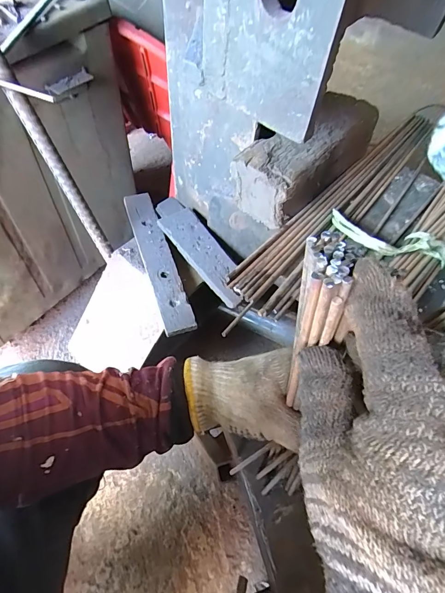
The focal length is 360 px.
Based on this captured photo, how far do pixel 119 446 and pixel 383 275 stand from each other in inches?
9.69

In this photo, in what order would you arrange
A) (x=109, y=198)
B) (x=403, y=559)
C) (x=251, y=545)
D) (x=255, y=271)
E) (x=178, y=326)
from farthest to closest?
(x=109, y=198) → (x=251, y=545) → (x=178, y=326) → (x=255, y=271) → (x=403, y=559)

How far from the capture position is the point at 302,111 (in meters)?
0.302

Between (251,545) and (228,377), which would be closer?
(228,377)

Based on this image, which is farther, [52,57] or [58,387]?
[52,57]

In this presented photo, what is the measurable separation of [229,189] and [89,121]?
0.293m

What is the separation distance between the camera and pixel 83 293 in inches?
33.39

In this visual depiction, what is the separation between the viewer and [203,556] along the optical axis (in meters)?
0.603

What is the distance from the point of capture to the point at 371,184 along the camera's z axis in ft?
1.718

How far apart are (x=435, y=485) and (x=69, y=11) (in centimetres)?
68.1

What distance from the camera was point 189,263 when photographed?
59.2 centimetres

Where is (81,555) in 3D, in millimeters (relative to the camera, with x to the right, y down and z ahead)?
(-234, 429, 599)

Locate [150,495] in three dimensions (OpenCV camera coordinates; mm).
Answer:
(-128, 357, 646)

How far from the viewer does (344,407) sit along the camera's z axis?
18.9 centimetres

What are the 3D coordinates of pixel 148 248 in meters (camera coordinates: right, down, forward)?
(-0.125, -0.081, 0.605)

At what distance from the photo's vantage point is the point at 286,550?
0.372 meters

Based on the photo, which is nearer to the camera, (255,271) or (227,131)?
(255,271)

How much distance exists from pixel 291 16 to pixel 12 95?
34.4 centimetres

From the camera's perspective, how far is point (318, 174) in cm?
46.2

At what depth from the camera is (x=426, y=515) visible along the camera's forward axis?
0.461ft

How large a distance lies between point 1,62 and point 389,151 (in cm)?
54.8

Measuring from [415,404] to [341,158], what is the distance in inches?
16.95

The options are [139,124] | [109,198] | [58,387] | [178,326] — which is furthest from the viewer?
[139,124]
